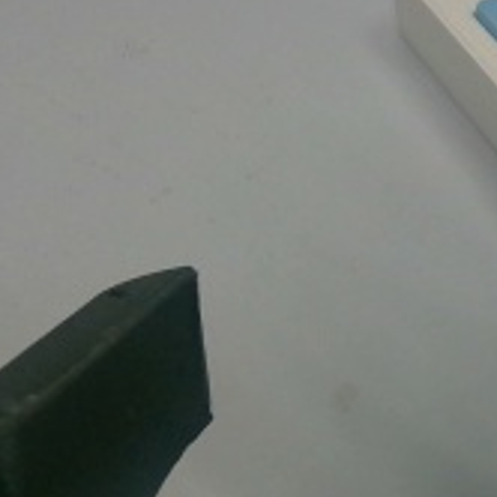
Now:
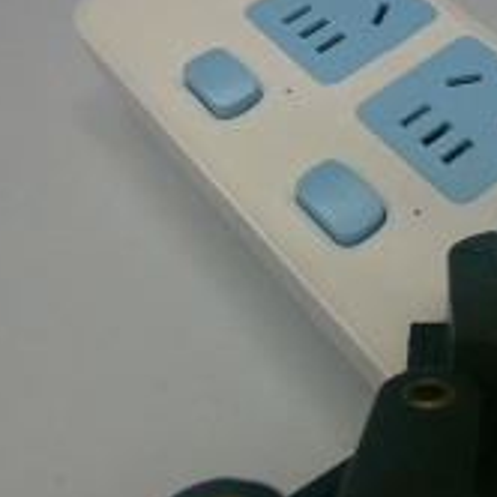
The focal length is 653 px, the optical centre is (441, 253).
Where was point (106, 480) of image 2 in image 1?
[384, 274]
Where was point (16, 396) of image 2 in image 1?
[322, 212]
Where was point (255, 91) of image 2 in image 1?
out of view
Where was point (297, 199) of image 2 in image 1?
out of view
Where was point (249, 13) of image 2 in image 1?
out of view
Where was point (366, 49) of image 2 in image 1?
out of view
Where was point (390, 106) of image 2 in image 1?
out of view
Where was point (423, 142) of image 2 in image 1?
out of view
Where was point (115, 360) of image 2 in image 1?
[390, 201]
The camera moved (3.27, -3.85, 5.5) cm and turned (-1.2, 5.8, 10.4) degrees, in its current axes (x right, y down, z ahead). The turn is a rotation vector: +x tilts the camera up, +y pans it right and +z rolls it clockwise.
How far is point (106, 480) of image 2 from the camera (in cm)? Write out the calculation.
In image 1: (384, 274)
Lens distortion: small
With the camera's turn undone = (384, 274) rotated by (1.2, -5.8, -10.4) degrees = (321, 277)
Disparity in x = 321 − 106 = 215 px
Pixels from centre = 321 − 441 = -120 px
Depth = (focal length × move right − pixels from centre × move ahead) / disparity = (653 × 3.27 − (-120) × 5.5) / 215 = (2135.31 − (-660)) / 215 = 2795.31 / 215 = 13.0 cm
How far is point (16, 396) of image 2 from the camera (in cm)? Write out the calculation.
In image 1: (322, 212)
Lens distortion: too large to triangulate
Depth by eye ≈ 13.8 cm
